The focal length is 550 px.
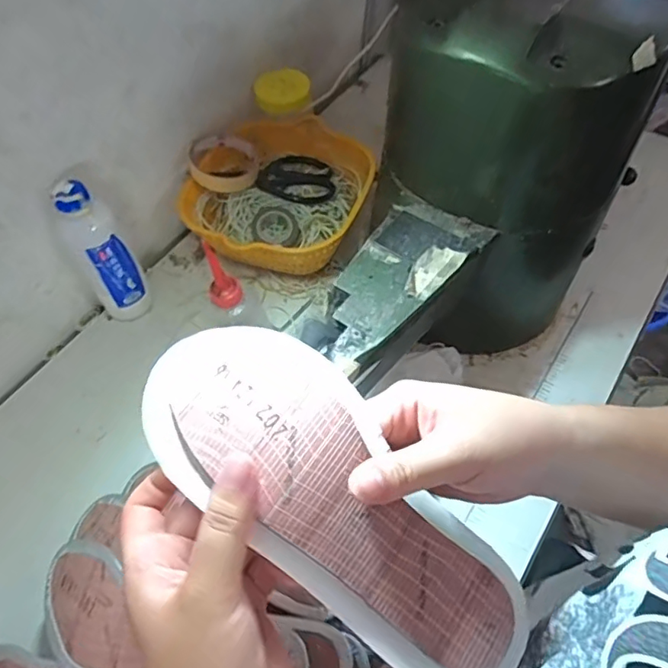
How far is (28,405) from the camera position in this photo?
57.5cm

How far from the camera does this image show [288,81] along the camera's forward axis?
698mm

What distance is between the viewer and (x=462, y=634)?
269 mm

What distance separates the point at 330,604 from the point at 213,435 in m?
0.096

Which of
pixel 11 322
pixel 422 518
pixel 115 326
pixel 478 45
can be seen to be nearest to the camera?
pixel 422 518

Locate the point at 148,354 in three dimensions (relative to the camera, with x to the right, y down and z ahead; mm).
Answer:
(-209, 24, 611)

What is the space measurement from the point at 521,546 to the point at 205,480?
35.4 cm

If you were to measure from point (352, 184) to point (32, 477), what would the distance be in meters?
0.492

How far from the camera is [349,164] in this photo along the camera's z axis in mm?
695

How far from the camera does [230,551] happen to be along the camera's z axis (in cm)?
22.4

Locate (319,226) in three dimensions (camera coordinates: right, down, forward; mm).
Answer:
(-17, -126, 643)

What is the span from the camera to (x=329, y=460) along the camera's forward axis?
0.262 meters

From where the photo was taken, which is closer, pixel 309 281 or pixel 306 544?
pixel 306 544

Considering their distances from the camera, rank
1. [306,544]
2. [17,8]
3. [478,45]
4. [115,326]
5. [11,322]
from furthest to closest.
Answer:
1. [115,326]
2. [11,322]
3. [17,8]
4. [478,45]
5. [306,544]

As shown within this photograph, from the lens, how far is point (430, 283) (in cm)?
42.4

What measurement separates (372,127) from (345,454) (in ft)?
1.882

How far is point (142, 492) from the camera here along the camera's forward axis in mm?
282

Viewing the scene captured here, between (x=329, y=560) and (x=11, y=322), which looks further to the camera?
(x=11, y=322)

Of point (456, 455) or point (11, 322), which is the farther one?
point (11, 322)

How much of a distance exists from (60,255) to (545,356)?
1.724 feet

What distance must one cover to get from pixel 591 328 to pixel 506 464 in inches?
15.48

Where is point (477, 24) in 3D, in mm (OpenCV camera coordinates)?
(95, -204, 365)

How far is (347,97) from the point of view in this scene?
855mm
